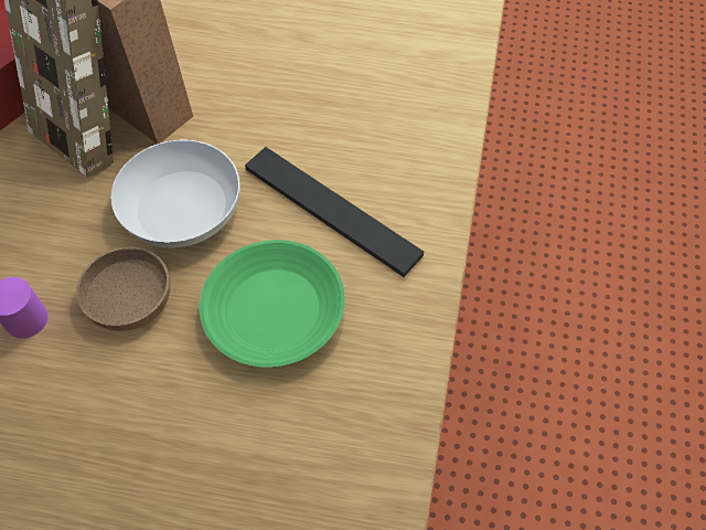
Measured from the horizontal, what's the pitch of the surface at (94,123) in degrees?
90
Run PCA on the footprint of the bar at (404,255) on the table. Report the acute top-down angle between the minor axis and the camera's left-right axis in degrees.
48
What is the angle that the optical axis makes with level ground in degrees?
58
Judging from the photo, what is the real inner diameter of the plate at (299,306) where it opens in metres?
0.137
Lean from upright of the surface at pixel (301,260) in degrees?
56
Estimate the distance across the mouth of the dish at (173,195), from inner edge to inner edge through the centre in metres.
0.132
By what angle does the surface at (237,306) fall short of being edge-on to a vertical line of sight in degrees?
90
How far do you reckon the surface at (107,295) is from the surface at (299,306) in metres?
0.195
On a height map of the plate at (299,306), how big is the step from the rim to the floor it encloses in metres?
0.016
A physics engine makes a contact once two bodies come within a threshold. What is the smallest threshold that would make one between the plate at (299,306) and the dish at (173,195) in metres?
0.029
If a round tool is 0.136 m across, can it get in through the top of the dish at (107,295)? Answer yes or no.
No.
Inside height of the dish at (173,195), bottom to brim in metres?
0.031
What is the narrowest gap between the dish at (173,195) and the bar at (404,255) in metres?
0.022
